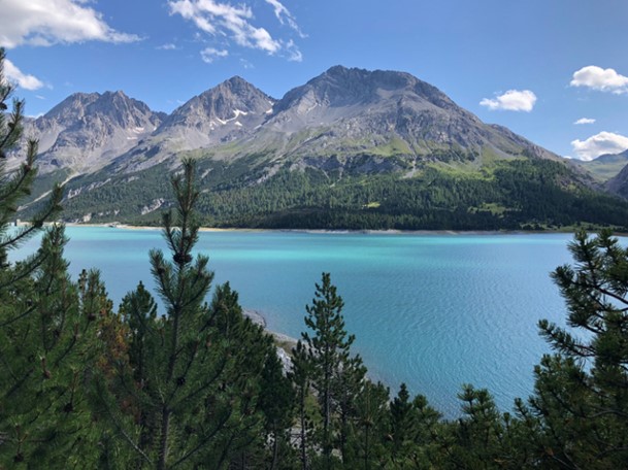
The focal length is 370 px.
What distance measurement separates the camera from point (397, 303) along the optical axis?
194 feet

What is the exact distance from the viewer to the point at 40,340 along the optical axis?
725cm

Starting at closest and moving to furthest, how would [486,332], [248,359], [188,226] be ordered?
[188,226] < [248,359] < [486,332]

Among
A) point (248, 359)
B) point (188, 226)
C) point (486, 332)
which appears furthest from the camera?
point (486, 332)

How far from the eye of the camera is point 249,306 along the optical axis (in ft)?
193

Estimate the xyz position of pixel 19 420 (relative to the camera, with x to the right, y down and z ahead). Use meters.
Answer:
(-5.26, 3.30, 6.56)

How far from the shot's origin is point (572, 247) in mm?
5254

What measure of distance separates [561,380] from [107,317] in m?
22.6

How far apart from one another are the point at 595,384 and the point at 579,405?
1.21 ft

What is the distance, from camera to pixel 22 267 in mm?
7355

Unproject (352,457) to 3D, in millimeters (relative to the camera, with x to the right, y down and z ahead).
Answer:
(1091, 6355, 10516)

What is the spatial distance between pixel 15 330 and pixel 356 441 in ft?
29.2

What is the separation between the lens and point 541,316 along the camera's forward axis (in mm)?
51531

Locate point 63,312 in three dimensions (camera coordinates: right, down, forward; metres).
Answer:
(-5.02, 1.56, 7.36)

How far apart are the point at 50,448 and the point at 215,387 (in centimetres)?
347

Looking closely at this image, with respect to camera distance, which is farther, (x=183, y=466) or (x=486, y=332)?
(x=486, y=332)

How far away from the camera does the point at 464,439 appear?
7578mm

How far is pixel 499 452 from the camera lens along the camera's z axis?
5602 mm

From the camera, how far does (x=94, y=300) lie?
7.53 metres

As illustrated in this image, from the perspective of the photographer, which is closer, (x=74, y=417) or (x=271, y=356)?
(x=74, y=417)

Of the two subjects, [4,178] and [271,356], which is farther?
[271,356]

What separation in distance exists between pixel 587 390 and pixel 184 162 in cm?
720

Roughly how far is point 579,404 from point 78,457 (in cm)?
920
